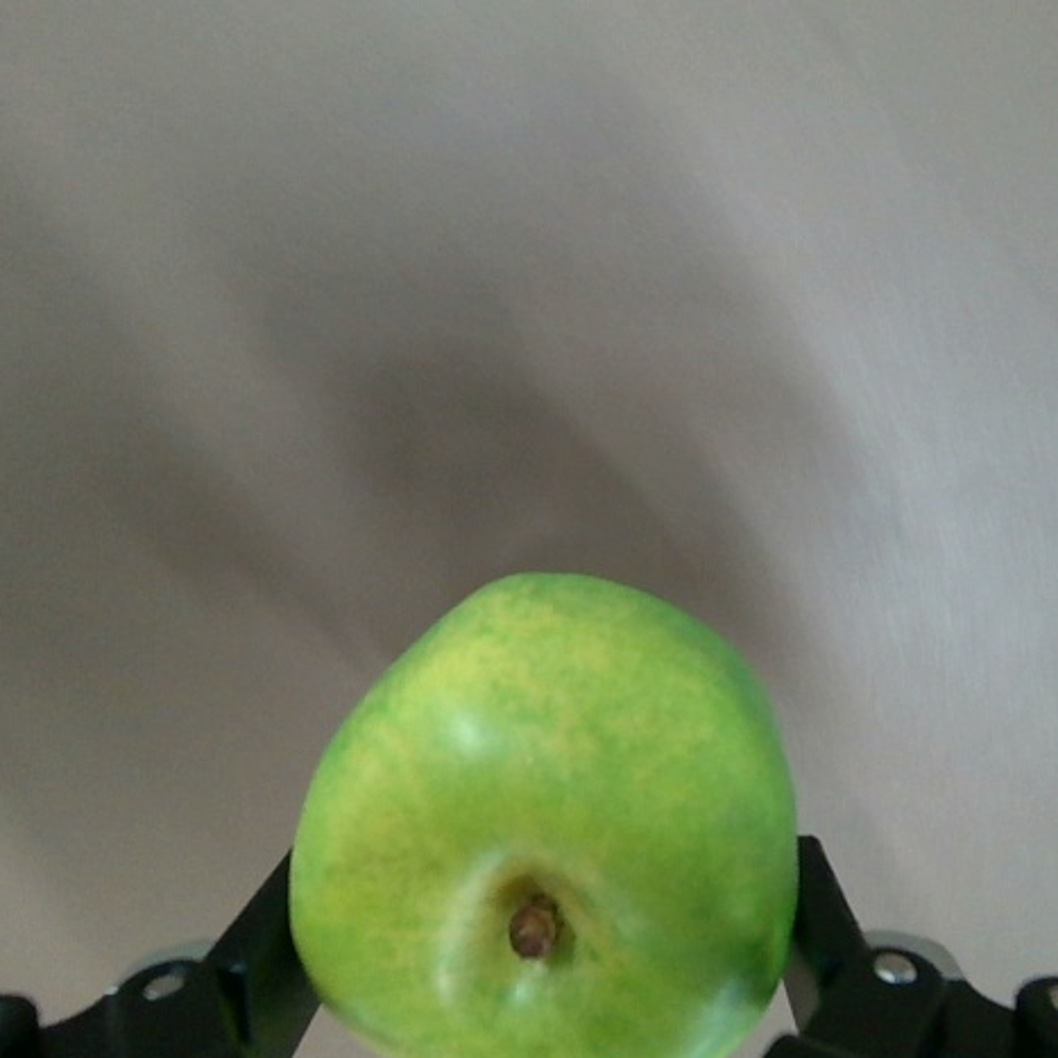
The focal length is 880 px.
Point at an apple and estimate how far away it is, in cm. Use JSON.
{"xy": [547, 843], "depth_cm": 11.2}
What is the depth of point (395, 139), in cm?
21.4
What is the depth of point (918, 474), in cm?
20.9
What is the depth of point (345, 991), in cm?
11.8
